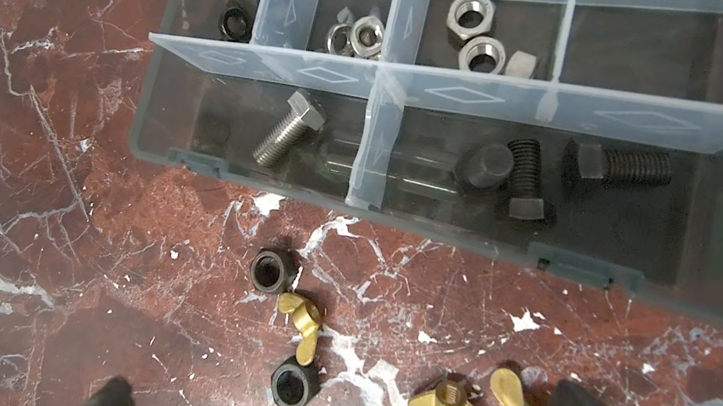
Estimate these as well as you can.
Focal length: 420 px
Q1. From the camera's angle, does the silver screw @ [304, 119] head right if it's pushed away from the brass wing nut @ [444, 401]?
A1. No

Q2. If the brass wing nut @ [444, 401] tows the silver screw @ [304, 119] behind it, which way is the pair heading in the image, left or right?
A2. Right

